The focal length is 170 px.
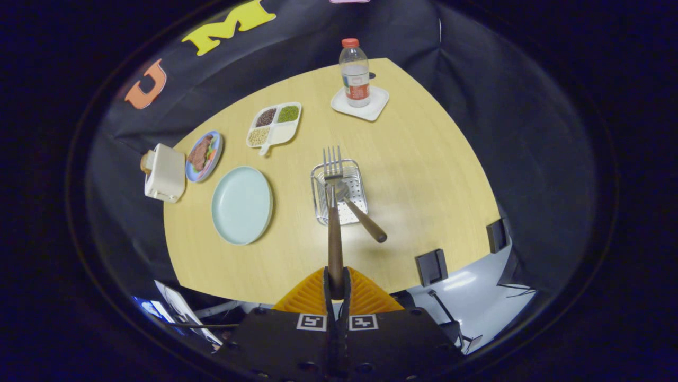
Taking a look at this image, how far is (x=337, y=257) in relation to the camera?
0.137 meters

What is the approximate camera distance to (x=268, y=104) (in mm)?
455

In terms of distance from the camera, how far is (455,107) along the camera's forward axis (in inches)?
24.84

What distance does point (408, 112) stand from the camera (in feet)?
1.200

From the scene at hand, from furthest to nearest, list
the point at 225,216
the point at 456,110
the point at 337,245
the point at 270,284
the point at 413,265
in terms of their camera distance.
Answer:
the point at 456,110 > the point at 225,216 > the point at 270,284 > the point at 413,265 > the point at 337,245

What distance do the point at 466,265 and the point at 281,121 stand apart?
0.601m

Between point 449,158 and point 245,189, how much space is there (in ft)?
1.604

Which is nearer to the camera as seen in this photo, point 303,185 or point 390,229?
point 390,229

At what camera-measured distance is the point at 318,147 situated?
376 mm

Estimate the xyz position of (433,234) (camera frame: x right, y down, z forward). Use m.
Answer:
(0.173, 0.088, 0.290)

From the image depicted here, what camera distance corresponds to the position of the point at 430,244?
0.936ft

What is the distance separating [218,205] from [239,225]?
100 millimetres

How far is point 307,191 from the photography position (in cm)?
35.3

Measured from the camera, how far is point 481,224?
0.274m

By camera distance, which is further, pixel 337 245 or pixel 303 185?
pixel 303 185

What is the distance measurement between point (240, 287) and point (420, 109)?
715 millimetres

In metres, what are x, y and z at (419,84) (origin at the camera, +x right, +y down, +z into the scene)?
(0.240, -0.404, 0.388)

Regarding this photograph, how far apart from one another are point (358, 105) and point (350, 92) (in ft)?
0.161

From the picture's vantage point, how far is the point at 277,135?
0.394 meters

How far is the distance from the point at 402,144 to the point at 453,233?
244 mm

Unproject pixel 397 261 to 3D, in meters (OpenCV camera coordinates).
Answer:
(0.100, 0.145, 0.288)

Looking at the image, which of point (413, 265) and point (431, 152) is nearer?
point (413, 265)

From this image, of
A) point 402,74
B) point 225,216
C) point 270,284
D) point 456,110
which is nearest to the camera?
point 270,284
